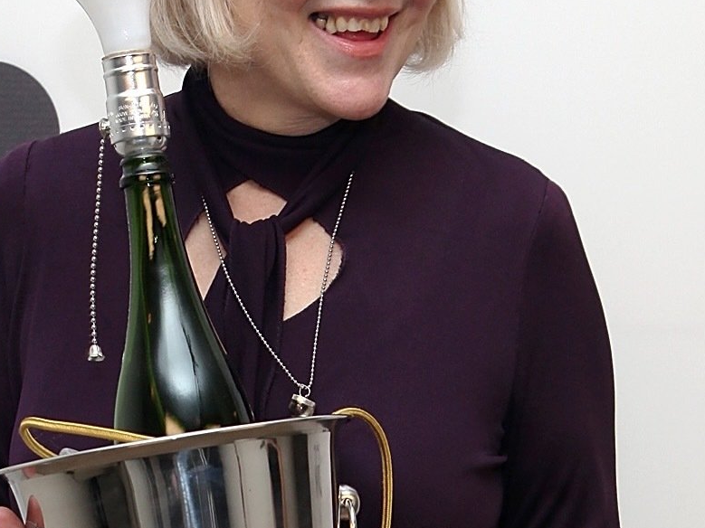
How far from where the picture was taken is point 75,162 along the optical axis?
0.98 meters

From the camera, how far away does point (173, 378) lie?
0.79m

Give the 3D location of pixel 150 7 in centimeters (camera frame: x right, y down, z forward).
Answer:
(-14, -18, 93)

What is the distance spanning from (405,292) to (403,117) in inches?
5.7

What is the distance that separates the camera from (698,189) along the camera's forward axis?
1463 millimetres

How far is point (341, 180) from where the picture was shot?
0.98 meters

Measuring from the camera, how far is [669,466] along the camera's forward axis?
4.97ft

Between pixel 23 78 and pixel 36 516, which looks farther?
pixel 23 78

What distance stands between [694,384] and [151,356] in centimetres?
86

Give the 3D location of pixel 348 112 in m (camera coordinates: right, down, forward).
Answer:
(0.00, -0.10, 0.90)

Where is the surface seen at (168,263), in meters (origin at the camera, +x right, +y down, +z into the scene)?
(-0.11, 0.00, 0.79)

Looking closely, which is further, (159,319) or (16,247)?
(16,247)

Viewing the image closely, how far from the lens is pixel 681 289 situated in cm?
148

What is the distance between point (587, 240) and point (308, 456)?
0.79m

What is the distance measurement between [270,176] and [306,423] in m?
0.29

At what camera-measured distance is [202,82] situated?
3.32 feet

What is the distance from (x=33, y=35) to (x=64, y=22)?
1.4 inches

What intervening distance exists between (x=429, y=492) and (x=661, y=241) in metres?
0.64

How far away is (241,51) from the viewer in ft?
2.98

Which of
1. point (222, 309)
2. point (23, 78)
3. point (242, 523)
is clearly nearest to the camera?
point (242, 523)

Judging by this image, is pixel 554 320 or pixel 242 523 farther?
pixel 554 320

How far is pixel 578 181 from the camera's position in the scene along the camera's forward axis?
1465 mm

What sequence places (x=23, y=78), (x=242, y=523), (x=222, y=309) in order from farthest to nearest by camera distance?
(x=23, y=78)
(x=222, y=309)
(x=242, y=523)
